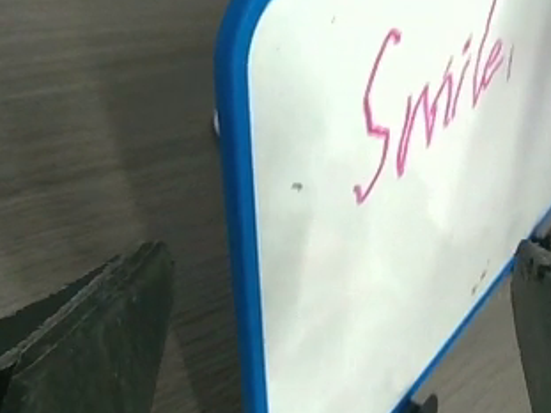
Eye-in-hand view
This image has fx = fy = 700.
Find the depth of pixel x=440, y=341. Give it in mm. Roughly 324mm.
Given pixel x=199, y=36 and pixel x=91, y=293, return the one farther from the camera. Pixel x=199, y=36.
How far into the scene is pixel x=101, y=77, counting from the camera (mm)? Roughly 277mm.
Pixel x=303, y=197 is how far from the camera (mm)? Roughly 183mm.
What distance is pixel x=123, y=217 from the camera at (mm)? Roughly 270mm.
